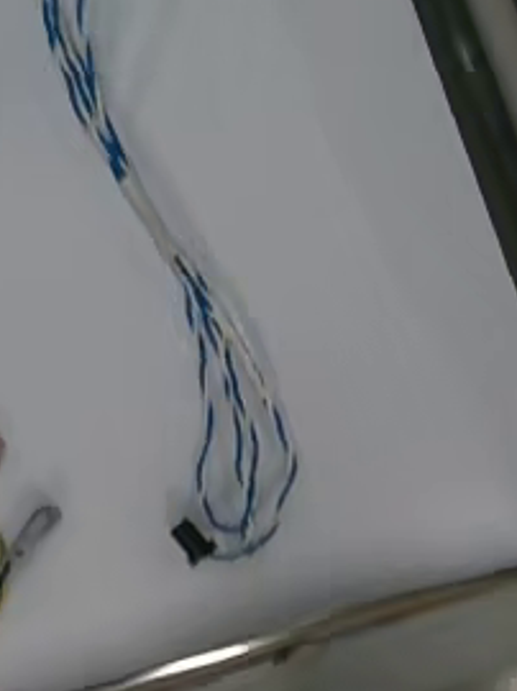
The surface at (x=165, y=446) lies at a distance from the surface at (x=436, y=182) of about 8cm.
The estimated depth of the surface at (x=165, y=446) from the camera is 23cm.
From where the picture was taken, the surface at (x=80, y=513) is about 24cm away.
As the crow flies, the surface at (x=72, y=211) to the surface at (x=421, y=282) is 8cm.
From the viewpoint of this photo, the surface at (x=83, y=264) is 22cm away.
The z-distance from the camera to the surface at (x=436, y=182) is 21cm.
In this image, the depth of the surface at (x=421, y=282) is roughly 22cm.
